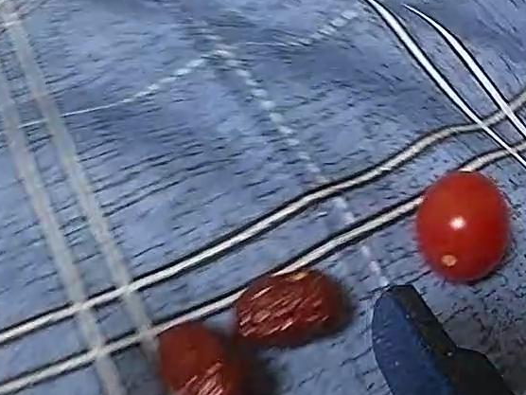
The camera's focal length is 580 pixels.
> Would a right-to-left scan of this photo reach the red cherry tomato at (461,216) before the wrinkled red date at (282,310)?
yes
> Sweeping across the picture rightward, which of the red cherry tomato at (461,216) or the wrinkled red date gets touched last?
the red cherry tomato
